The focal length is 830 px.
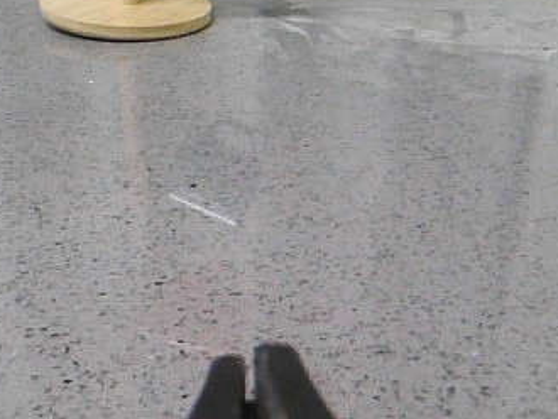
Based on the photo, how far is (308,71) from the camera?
53.1 cm

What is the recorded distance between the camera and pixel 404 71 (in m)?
0.539

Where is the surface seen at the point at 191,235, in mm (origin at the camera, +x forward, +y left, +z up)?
(333, 35, -11)

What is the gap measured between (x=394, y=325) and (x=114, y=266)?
10.5cm

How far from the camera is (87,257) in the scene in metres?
0.315

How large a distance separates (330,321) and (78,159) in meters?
0.170

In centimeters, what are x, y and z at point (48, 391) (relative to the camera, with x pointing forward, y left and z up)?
(24.6, 6.8, -5.4)

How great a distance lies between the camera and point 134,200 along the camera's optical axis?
0.360 metres

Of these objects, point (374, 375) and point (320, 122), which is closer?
point (374, 375)

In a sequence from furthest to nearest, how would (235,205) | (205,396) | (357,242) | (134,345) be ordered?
(235,205) > (357,242) > (134,345) > (205,396)

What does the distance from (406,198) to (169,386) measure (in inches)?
6.36

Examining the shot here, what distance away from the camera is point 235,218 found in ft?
1.143

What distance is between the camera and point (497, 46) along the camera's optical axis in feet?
1.967

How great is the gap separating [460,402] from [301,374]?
16.1 cm

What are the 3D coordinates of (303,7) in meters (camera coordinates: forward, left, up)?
(0.682, -0.020, 0.166)

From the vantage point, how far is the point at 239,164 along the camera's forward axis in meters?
0.398

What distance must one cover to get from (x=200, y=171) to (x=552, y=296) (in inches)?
6.48

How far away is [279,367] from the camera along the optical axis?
108 millimetres

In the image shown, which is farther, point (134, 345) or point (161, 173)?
point (161, 173)

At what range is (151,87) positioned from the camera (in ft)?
1.614

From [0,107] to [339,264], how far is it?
0.769ft

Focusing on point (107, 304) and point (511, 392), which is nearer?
point (511, 392)

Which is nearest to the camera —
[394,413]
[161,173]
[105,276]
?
[394,413]
